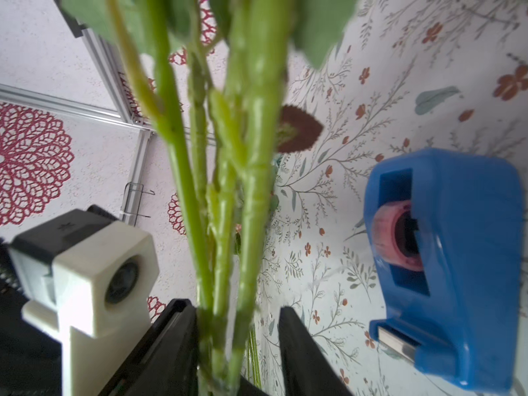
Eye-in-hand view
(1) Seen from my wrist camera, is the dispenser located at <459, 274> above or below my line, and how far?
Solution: 0.007 metres up.
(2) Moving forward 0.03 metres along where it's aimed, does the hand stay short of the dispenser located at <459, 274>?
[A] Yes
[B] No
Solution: B
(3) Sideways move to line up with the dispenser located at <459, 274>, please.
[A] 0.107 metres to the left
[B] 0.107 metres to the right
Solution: B
